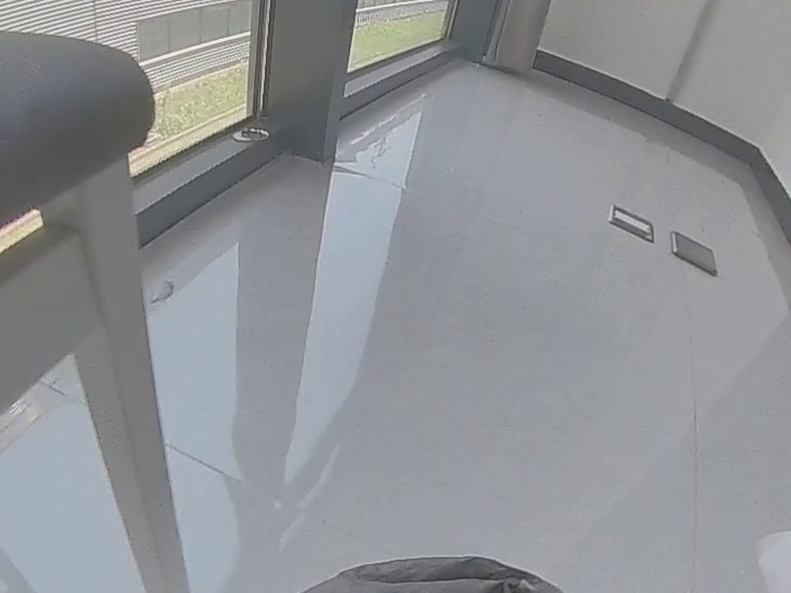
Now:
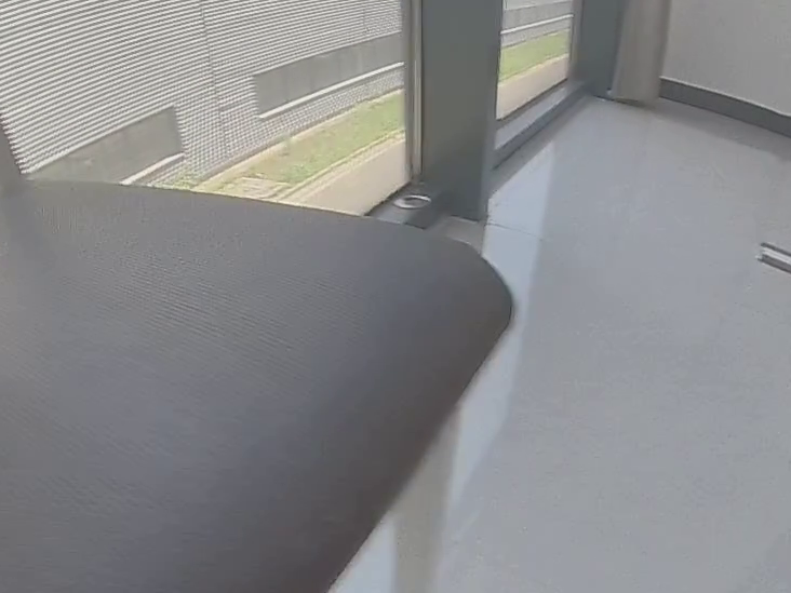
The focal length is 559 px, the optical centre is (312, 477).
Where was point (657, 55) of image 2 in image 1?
[536, 26]
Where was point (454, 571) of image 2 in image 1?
[247, 518]
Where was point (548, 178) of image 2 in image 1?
[413, 133]
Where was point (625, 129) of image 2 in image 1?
[494, 94]
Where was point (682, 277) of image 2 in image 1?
[529, 232]
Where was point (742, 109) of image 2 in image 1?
[617, 90]
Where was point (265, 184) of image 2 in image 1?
hidden
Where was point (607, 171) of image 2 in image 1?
[468, 130]
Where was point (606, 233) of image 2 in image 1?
[456, 186]
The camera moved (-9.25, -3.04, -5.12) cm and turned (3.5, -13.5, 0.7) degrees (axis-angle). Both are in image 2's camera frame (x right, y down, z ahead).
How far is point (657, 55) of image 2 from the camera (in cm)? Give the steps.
Match in image 1: (536, 26)
Lens distortion: too large to triangulate
Depth by eye ≈ 168.9 cm
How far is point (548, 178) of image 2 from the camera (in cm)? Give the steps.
Match in image 1: (413, 133)
Lens distortion: too large to triangulate
Depth by eye ≈ 131.8 cm
